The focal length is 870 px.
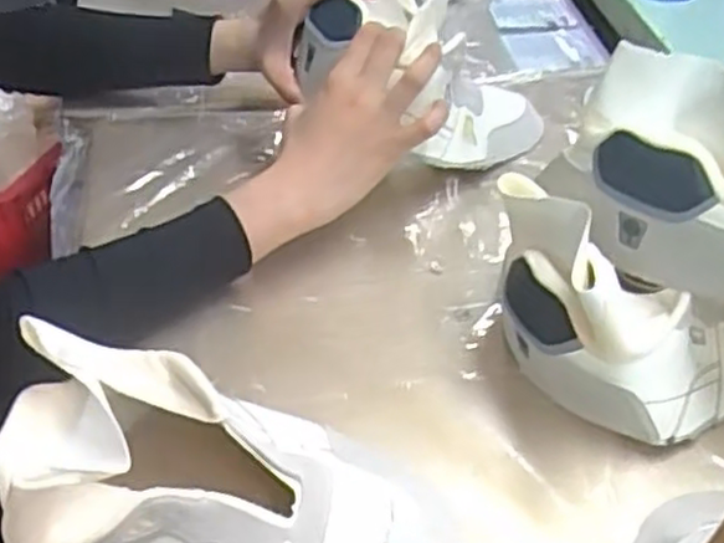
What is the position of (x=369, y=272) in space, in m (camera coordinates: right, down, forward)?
(0.005, 0.001, 0.635)

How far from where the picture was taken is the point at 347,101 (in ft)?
2.019

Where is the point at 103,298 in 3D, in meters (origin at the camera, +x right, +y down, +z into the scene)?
(-0.174, 0.019, 0.587)

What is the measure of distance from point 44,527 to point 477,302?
1.075 feet

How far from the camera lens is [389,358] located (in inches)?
22.34

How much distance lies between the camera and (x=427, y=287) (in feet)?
2.043

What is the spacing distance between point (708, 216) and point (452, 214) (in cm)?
24.9

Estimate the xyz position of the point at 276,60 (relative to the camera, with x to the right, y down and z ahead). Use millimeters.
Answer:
(-68, -167, 706)

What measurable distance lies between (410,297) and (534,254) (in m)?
0.121

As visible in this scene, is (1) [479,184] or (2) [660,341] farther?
(1) [479,184]

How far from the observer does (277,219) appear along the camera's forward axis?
0.606 m

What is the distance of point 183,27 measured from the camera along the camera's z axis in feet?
2.542

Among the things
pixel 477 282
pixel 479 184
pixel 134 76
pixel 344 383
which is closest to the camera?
pixel 344 383

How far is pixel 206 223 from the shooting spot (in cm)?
59.7

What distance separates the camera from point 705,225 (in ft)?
1.541

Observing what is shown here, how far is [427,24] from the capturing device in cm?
63.5

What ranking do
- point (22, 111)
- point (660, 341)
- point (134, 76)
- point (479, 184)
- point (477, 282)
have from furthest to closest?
point (22, 111) → point (134, 76) → point (479, 184) → point (477, 282) → point (660, 341)

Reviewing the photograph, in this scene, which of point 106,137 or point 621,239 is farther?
point 106,137

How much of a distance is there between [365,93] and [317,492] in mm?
288

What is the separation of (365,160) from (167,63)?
0.258 m

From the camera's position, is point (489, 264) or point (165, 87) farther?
point (165, 87)

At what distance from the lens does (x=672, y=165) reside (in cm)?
47.6

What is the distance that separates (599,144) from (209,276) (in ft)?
0.896
